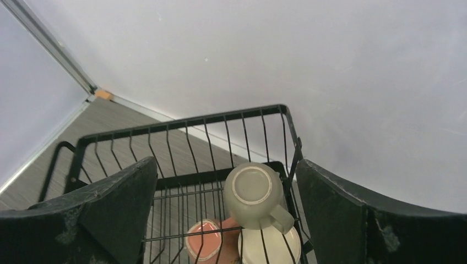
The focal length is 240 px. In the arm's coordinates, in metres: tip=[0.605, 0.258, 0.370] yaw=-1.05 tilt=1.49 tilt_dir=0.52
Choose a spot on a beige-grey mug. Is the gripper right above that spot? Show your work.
Beige-grey mug: pixel (253, 192)
Where the gripper would land: (238, 216)
Offset right in the image ≈ 0.018 m
Offset up in the image ≈ 0.016 m
Image right, in the arm's axes = (cos(yaw), sin(yaw)) = (cos(-1.05), sin(-1.05)) = (0.498, -0.867)
Image up, in the arm's axes = (-sin(yaw), cos(yaw)) = (0.867, 0.498)
Move = offset right × image right + offset up × image up = 0.018 × (0.498, -0.867) + 0.016 × (0.867, 0.498) = (0.023, -0.008) m
Target = tip + move = (0.605, 0.258) + (0.023, -0.008) = (0.628, 0.250) m
Distance to move = √(0.023² + (-0.008)²) = 0.024 m
Lined up (within 0.02 m)? 0.024 ≥ 0.02, so no
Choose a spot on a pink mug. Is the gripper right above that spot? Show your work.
Pink mug: pixel (211, 242)
Where the gripper would land: (238, 216)
Offset right in the image ≈ -0.043 m
Offset up in the image ≈ -0.003 m
Image right, in the arm's axes = (cos(yaw), sin(yaw)) = (cos(-1.05), sin(-1.05)) = (0.498, -0.867)
Image up, in the arm's axes = (-sin(yaw), cos(yaw)) = (0.867, 0.498)
Move = offset right × image right + offset up × image up = -0.043 × (0.498, -0.867) + (-0.003) × (0.867, 0.498) = (-0.024, 0.036) m
Target = tip + move = (0.605, 0.258) + (-0.024, 0.036) = (0.581, 0.294) m
Distance to move = √((-0.024)² + 0.036²) = 0.043 m
Lined up (within 0.02 m)? 0.043 ≥ 0.02, so no
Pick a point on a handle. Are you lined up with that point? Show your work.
Handle: pixel (284, 220)
Where the gripper would land: (238, 216)
Offset right in the image ≈ 0.045 m
Offset up in the image ≈ -0.008 m
Image right, in the arm's axes = (cos(yaw), sin(yaw)) = (cos(-1.05), sin(-1.05)) = (0.498, -0.867)
Image up, in the arm's axes = (-sin(yaw), cos(yaw)) = (0.867, 0.498)
Move = offset right × image right + offset up × image up = 0.045 × (0.498, -0.867) + (-0.008) × (0.867, 0.498) = (0.015, -0.043) m
Target = tip + move = (0.605, 0.258) + (0.015, -0.043) = (0.620, 0.215) m
Distance to move = √(0.015² + (-0.043)²) = 0.046 m
Lined up (within 0.02 m)? 0.046 ≥ 0.02, so no
